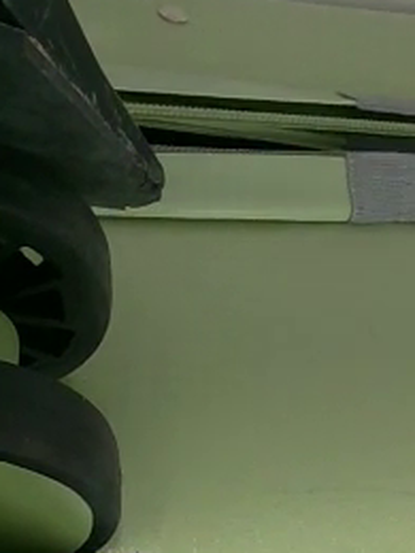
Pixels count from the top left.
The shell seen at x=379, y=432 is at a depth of 18.6 cm.
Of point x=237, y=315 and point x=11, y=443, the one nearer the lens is point x=11, y=443.
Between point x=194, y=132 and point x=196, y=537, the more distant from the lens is point x=194, y=132.
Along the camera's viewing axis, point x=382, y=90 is 26.8 cm out.
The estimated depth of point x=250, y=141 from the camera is 22.0 cm.
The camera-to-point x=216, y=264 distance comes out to 19.1 cm.
